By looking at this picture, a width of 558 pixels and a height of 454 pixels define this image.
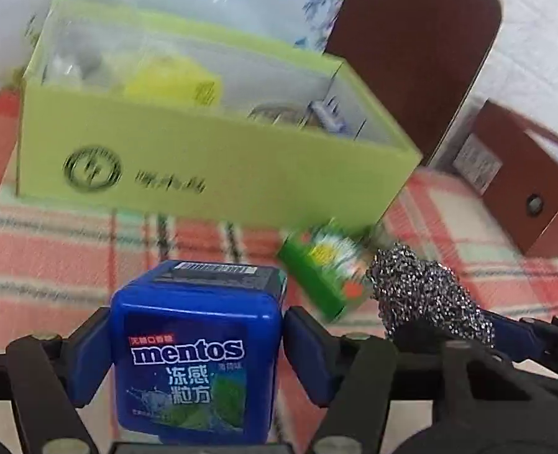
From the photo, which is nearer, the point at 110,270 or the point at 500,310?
the point at 110,270

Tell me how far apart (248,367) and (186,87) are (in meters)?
0.211

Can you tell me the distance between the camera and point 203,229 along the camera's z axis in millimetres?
314

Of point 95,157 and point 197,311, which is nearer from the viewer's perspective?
point 197,311

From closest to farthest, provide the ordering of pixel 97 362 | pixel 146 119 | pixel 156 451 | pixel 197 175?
pixel 156 451 < pixel 97 362 < pixel 146 119 < pixel 197 175

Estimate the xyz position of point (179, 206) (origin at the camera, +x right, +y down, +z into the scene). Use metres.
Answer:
(-0.066, -0.014, 0.303)

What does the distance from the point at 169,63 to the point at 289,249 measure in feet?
0.527

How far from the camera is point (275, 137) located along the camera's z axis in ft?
0.926

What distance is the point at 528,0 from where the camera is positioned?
481mm

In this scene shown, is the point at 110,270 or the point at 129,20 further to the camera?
the point at 129,20

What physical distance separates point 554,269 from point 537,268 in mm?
48

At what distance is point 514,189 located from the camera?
509 millimetres

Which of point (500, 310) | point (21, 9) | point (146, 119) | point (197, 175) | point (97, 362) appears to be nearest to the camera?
point (97, 362)

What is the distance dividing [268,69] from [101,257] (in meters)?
0.247

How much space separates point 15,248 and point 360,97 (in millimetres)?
309

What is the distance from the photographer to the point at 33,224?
0.822 ft

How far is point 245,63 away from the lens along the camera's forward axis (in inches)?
15.87

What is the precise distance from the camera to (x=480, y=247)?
46.3 cm

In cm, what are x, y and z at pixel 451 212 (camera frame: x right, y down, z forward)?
(19.3, -1.4, 48.9)

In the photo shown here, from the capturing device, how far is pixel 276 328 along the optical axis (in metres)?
0.123

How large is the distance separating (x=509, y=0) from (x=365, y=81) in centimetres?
23.5

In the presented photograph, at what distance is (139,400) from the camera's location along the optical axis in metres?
0.126

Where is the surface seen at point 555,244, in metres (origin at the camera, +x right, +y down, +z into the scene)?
(0.354, 0.026, 0.510)
